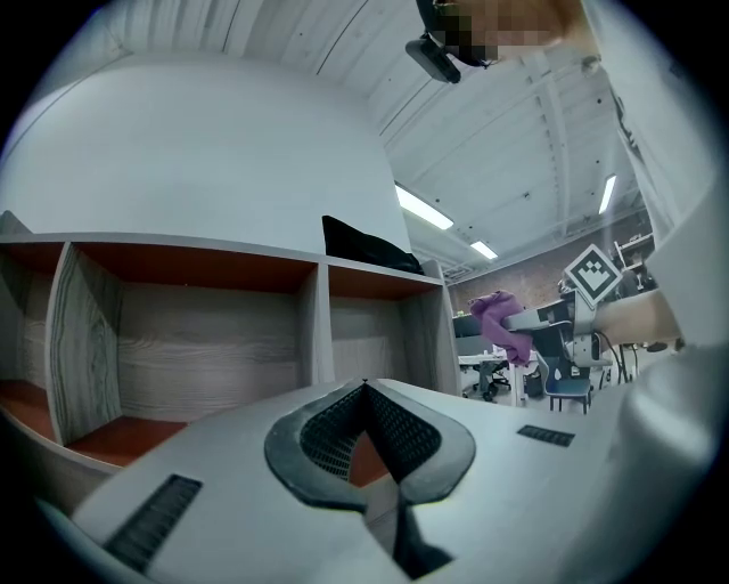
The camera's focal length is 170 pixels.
The distance from the camera to the cloth at <496, 321> is 245 mm.
When pixel <463, 260> and pixel <408, 201> are compared by distance to the camera, the closer is pixel <408, 201>.
The depth of pixel <449, 277> is 4935 mm.
